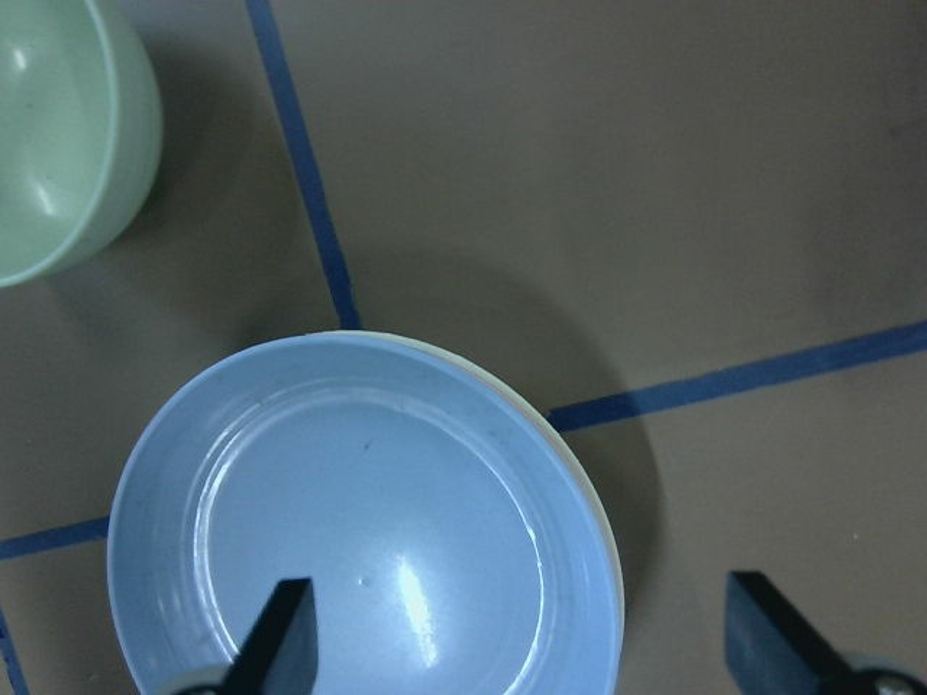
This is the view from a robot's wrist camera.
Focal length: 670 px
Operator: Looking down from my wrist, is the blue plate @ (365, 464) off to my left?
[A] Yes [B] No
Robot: [A] Yes
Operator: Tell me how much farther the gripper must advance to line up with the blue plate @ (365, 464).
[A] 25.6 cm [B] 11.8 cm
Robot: [B] 11.8 cm
